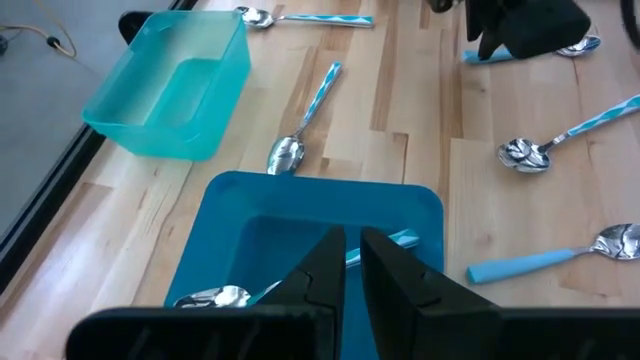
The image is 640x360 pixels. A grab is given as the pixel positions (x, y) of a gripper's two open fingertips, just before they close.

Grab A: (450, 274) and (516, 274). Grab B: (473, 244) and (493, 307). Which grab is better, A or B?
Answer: B

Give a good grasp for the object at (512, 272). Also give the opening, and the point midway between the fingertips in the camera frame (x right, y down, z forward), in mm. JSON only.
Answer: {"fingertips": [[517, 233], [536, 302]], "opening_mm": 58, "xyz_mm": [170, 70, 268]}

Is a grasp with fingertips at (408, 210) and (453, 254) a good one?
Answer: No

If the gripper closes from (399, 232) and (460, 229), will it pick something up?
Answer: Yes

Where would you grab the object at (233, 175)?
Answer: [[302, 172], [311, 226]]

